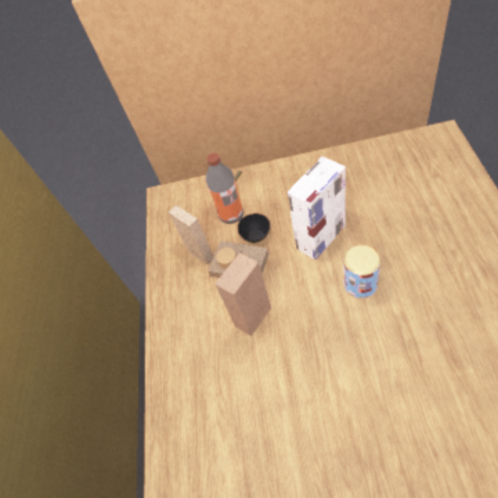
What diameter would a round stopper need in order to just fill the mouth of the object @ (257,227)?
approx. 82 mm
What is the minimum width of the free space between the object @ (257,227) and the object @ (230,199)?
approx. 31 mm
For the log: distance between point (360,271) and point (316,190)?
approx. 190 mm
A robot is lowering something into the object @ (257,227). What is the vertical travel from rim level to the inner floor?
approx. 40 mm
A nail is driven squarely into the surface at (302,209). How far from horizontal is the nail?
approx. 0°
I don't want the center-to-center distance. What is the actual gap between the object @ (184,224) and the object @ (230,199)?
approx. 96 mm
